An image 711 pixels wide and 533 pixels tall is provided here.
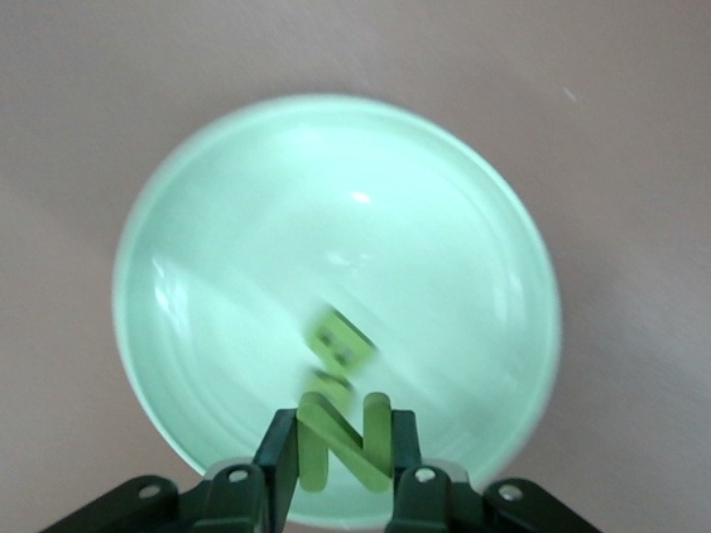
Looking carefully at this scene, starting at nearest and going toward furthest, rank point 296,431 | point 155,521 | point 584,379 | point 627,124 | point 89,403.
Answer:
1. point 155,521
2. point 296,431
3. point 627,124
4. point 584,379
5. point 89,403

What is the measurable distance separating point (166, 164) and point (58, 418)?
0.517 ft

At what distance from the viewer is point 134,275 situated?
0.23 metres

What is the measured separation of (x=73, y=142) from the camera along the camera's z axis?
242mm

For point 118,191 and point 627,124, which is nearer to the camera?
point 627,124

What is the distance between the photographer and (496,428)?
22.6 centimetres

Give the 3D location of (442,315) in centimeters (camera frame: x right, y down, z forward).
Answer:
(4.2, 2.3, 23.2)

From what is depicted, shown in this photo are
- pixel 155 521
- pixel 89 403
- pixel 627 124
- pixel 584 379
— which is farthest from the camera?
pixel 89 403

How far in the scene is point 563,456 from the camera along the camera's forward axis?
24.5cm

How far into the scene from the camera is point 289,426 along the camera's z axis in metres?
0.15

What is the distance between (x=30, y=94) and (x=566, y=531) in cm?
28.1

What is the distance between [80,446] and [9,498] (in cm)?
6.1

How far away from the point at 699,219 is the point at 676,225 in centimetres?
1.0

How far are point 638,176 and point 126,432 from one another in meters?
0.29

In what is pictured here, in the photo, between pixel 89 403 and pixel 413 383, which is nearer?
pixel 413 383

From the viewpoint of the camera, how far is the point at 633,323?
0.23m

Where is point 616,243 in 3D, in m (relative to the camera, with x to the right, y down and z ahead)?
(0.121, -0.011, 0.221)

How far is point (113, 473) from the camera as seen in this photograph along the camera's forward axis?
0.28 m

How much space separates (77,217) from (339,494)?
19.2 centimetres

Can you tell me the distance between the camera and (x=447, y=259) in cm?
22.6

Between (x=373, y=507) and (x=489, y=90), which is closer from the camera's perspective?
(x=489, y=90)

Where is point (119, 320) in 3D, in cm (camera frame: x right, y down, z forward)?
(-10.8, 2.5, 22.8)

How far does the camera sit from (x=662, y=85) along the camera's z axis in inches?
8.10
